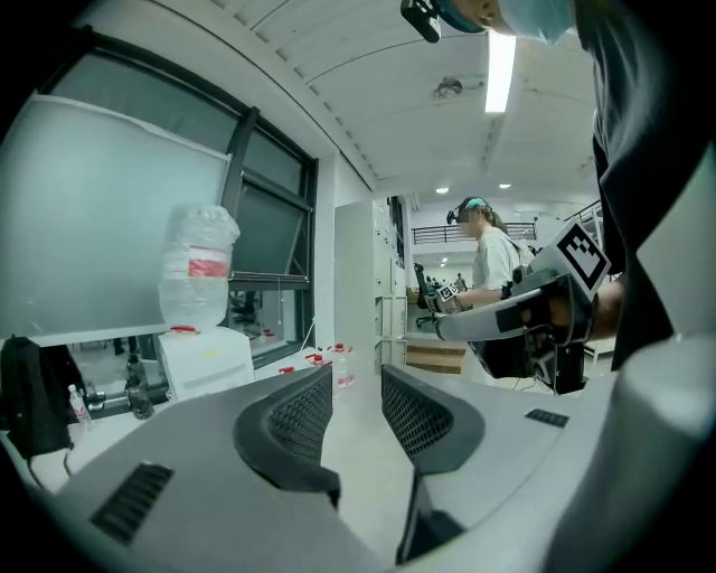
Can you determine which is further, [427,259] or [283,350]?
[427,259]

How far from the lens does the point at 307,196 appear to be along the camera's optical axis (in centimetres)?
191.0

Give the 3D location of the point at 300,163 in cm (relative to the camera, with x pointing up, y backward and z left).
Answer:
(159.7, -186.6, 76.1)

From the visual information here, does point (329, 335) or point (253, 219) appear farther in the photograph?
point (329, 335)

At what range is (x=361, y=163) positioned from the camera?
236.1cm

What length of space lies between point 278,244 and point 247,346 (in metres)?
1.288

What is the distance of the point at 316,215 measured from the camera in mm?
1861

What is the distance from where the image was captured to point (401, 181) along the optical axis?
2.856 metres

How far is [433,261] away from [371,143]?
516.1 centimetres

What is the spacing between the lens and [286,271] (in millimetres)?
1791

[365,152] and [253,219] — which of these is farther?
[365,152]

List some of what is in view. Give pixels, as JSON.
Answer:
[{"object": "dispenser", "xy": [206, 359]}]

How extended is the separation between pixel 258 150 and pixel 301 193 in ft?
2.341

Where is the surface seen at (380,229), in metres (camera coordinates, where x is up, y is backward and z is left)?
(0.607, -1.774, -0.243)

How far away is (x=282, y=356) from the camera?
1484mm

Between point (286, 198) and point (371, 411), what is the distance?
7.011 feet

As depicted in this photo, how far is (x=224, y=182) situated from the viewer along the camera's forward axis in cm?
95.4

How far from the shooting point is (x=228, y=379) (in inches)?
20.06
